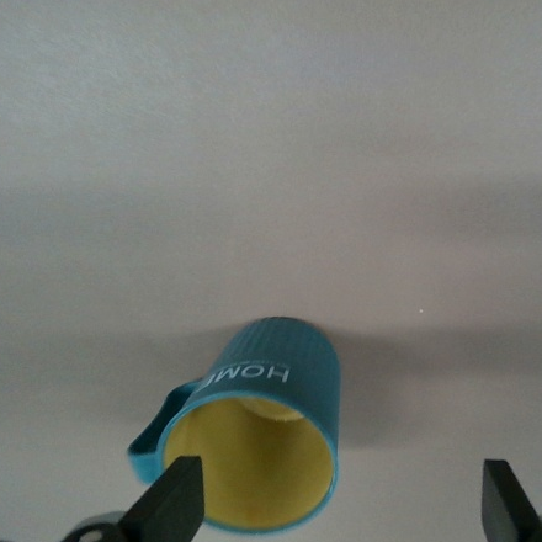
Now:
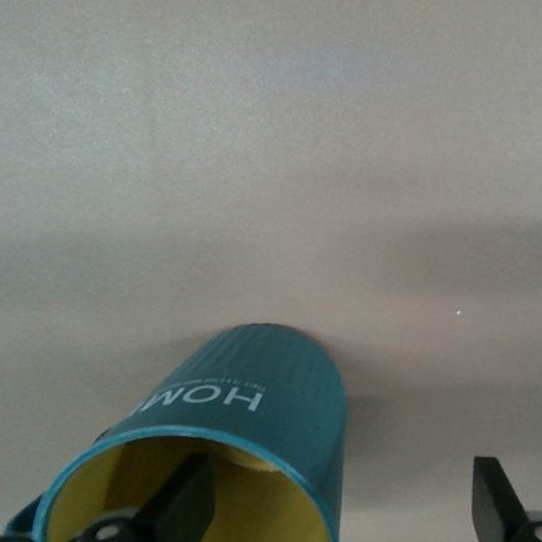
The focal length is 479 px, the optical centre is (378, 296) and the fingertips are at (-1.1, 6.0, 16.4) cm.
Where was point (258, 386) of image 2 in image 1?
[286, 365]
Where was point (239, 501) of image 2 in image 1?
[274, 440]
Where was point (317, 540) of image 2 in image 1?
[323, 461]
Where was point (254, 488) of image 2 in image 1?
[284, 432]
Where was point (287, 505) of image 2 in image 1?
[305, 441]
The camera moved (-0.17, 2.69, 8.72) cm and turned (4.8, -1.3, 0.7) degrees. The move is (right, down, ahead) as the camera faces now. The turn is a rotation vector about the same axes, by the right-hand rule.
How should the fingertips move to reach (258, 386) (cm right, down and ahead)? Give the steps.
Same point in image 1: (286, 365)
Lens distortion: small
Without the rotation = (286, 365) rotated by (-4.8, 1.3, -0.7) degrees = (297, 407)
Disparity in x = 297 - 258 = 39 px
Pixels from centre = 297 - 378 = -81 px
Depth = (focal length * move right - pixels from centre * move ahead) / disparity = (479 * (-0.17) - (-81) * 8.72) / 39 = (-81.43 - (-706.32)) / 39 = 624.89 / 39 = 16.0 cm
Right of the camera = (x - centre x) * depth / focal length = (258 - 378) * 16.0 / 479 = -4.0 cm
Down from the camera = (y - centre y) * depth / focal length = (386 - 296) * 16.0 / 479 = 3.0 cm
Offset = (right, down, depth) - fingertips = (-4.0, 3.0, 16.0) - (-1.1, 6.0, 16.4) = (-2.9, -3.0, -0.4) cm
Would closing now pinch that exact spot? no
